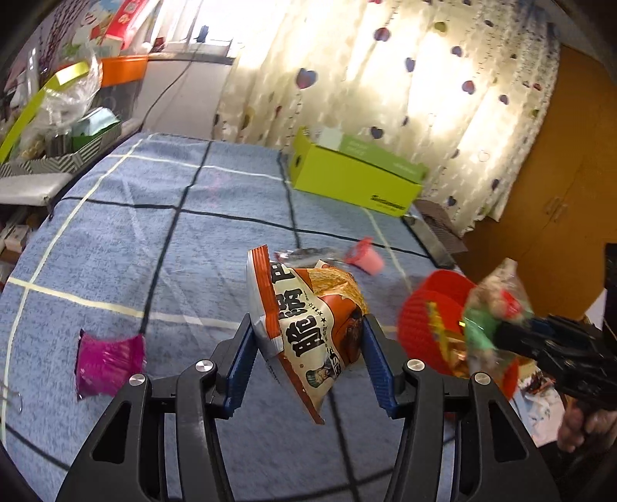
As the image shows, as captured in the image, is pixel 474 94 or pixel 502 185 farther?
pixel 502 185

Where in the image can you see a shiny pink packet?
[110,365]

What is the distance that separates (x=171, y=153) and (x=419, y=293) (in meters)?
0.483

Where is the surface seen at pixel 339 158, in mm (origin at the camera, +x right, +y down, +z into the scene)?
(59, -181, 397)

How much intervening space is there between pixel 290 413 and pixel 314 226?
26.4cm

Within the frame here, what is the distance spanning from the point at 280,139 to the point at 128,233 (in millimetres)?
565

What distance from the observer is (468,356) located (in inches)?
5.65

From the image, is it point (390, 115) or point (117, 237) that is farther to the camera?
point (390, 115)

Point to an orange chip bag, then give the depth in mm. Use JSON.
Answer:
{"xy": [308, 320], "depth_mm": 100}

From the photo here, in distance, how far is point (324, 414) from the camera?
6.68 inches

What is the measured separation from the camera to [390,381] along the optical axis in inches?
2.79

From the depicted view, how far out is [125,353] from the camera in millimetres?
124

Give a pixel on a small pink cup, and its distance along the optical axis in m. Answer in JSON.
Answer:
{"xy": [364, 257], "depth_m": 0.304}

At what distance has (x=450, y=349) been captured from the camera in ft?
0.751

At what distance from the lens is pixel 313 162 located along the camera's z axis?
1.305 feet

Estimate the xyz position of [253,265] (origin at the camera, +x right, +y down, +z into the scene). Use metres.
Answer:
(-0.025, 0.003, 0.112)

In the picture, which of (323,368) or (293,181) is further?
(293,181)

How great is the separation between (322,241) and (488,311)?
24.3cm

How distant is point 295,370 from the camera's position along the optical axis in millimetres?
88

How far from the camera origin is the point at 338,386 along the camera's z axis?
0.193 metres
